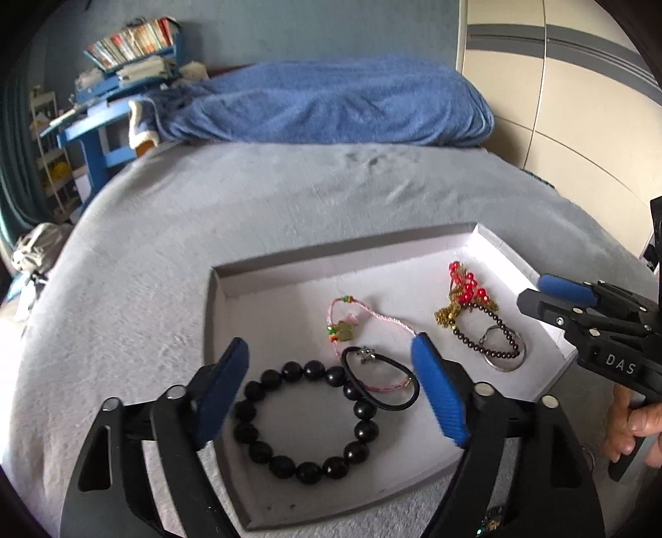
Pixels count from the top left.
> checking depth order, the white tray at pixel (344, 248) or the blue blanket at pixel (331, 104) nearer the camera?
The white tray
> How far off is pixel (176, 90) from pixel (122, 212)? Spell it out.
Eight hundred thirteen millimetres
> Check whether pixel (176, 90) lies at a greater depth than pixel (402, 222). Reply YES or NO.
YES
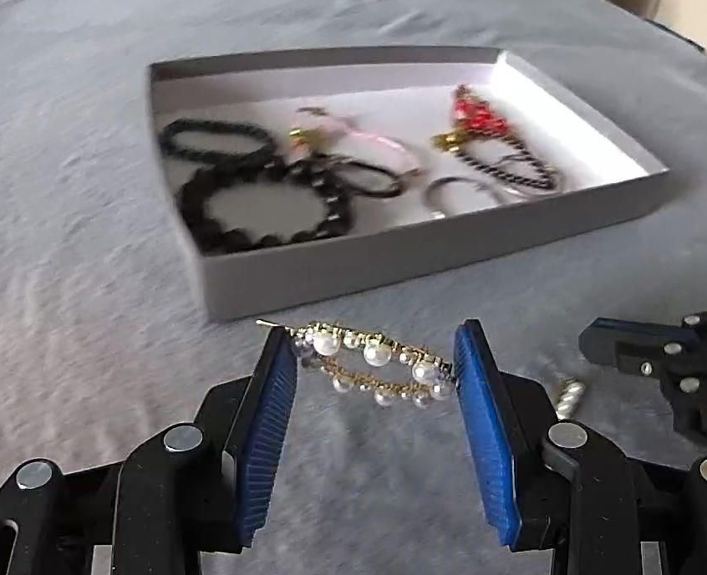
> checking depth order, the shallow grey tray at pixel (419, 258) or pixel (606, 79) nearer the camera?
The shallow grey tray at pixel (419, 258)
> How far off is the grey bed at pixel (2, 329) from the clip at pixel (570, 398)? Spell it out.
Two hundred thirty-five millimetres
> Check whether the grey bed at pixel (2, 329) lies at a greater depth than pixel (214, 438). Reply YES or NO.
YES
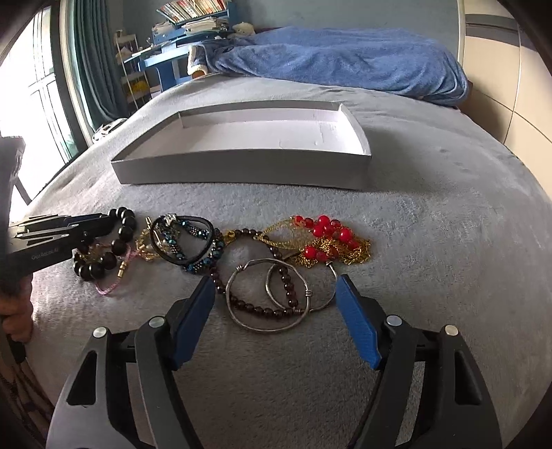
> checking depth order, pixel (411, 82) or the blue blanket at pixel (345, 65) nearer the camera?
Pixel (411, 82)
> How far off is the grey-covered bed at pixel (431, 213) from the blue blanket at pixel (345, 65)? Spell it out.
Eight hundred eighty-four millimetres
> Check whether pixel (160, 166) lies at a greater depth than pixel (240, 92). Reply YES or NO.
NO
